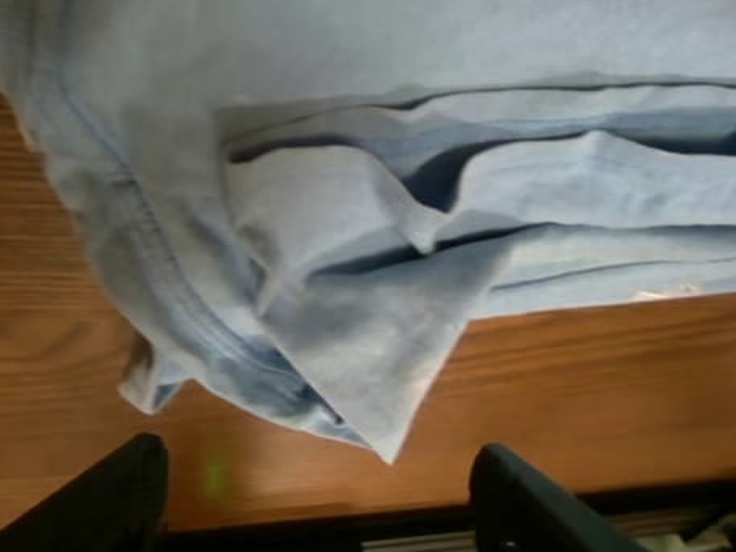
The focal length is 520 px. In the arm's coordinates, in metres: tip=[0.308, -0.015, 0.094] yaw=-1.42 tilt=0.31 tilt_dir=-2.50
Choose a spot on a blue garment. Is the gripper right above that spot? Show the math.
Blue garment: pixel (365, 167)
Where the gripper would land: (283, 230)
Gap right in the image ≈ 0.023 m
Gap up in the image ≈ 0.018 m
Image right, in the arm's axes = (cos(yaw), sin(yaw)) = (cos(-1.42), sin(-1.42)) = (0.150, -0.989)
Image up, in the arm's axes = (-sin(yaw), cos(yaw)) = (0.989, 0.150)
Move = gap right * image right + gap up * image up = 0.023 * (0.150, -0.989) + 0.018 * (0.989, 0.150) = (0.021, -0.020) m
New position = tip + move = (0.308, -0.015) + (0.021, -0.020) = (0.329, -0.035) m
Length of the move = sqrt(0.021^2 + (-0.020)^2) = 0.029 m
Lined up (within 0.02 m)? 0.029 >= 0.02, so no
